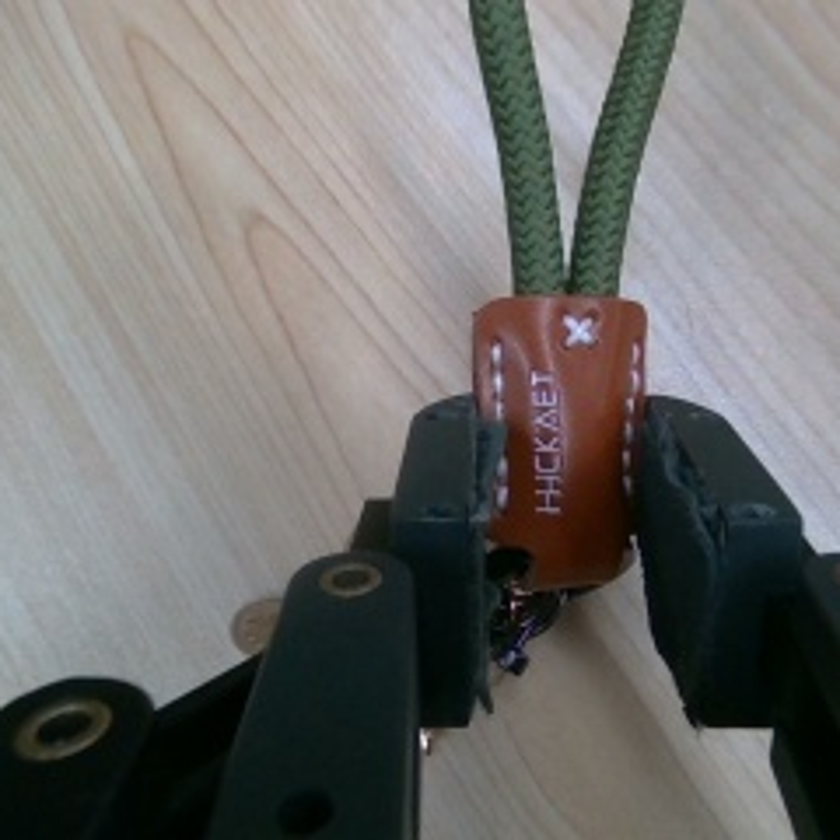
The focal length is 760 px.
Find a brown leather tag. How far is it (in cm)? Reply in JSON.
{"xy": [558, 344], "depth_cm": 9.1}
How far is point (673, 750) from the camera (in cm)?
12.9
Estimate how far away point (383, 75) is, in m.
0.153
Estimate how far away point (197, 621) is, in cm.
13.6
